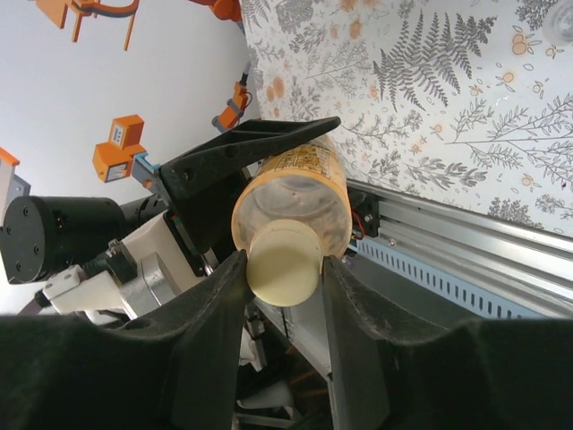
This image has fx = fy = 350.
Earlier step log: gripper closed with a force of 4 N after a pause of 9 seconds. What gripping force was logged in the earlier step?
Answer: 4 N
From where this photo was taken, how far away is the spot at [285, 262], in inches? Number only.
Answer: 6
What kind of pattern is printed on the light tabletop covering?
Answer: Ferns, leafy sprigs and small flowers
Depth reading at pixel [115, 157], in inches? Number only.
Answer: 28
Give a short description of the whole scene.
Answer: Dark gripper fingers reach in from the bottom of the view, with a pale rounded object and a see-through amber-rimmed container at their tips. Another robot arm with black, white and orange parts is at the left, its black jaws by the container. A table with a botanical print covering and a metal rail along its edge is on the right.
Pixel [369, 128]: more than 9.1 inches from the lens or not? True or false?
Answer: True
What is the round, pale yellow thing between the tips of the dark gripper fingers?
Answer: It is a smooth, rounded object that looks like a ball or the end of a bottle or cap.
